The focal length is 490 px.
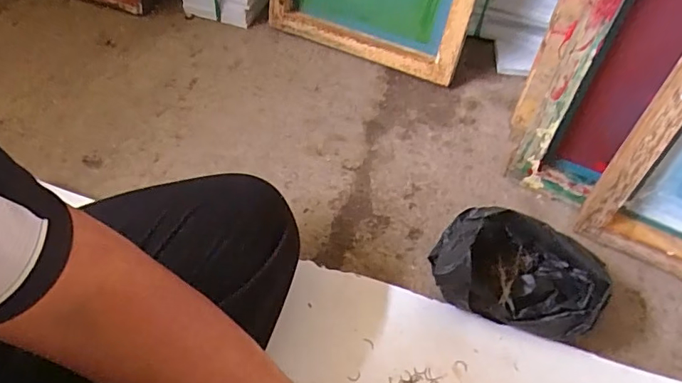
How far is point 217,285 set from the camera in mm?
477

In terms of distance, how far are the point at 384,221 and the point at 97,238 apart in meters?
0.444

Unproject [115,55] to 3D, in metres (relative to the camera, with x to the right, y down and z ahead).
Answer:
(-0.408, -0.246, 0.889)

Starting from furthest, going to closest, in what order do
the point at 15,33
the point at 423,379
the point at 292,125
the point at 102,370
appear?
the point at 15,33 → the point at 292,125 → the point at 423,379 → the point at 102,370

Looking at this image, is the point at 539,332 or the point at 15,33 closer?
the point at 539,332

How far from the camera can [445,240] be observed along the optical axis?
0.613m

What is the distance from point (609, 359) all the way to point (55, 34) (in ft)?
3.461

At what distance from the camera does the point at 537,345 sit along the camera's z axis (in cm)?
58.4

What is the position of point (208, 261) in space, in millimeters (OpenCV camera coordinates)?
(-129, 68, 476)

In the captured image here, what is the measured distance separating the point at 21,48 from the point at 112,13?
6.83 inches

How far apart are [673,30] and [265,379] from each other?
57.2 centimetres

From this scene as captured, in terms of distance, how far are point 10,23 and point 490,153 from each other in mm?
934

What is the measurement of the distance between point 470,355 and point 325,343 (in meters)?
0.172

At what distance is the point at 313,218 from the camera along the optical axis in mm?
709

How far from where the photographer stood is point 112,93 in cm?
81.4

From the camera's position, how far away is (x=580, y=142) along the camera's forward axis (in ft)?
2.383

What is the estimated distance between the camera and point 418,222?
0.710m

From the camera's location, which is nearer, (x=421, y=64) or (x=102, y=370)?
(x=102, y=370)

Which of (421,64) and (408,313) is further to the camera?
(421,64)

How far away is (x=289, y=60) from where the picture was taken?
902mm

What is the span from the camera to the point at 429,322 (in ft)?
1.970

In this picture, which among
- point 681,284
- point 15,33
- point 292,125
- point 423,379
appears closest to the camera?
point 423,379

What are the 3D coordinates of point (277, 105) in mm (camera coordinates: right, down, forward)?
(-107, -146, 831)
